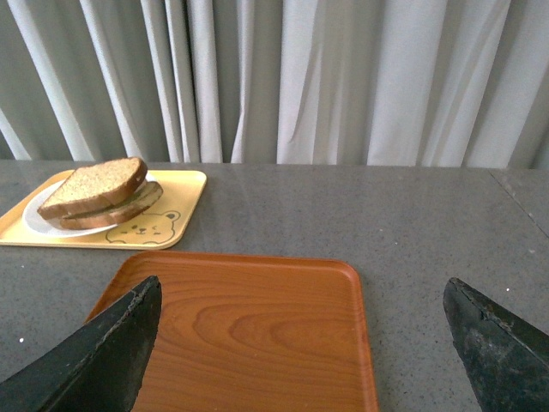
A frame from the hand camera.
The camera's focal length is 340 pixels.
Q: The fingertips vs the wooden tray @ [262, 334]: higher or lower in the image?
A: Higher
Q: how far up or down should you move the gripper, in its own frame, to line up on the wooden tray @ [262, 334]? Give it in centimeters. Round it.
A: 23 centimeters down
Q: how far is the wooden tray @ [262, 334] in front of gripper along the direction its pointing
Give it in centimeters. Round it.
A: Approximately 18 centimeters
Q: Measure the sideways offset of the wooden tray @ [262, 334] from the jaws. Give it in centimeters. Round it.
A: 2 centimeters left
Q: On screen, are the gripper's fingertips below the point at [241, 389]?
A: No
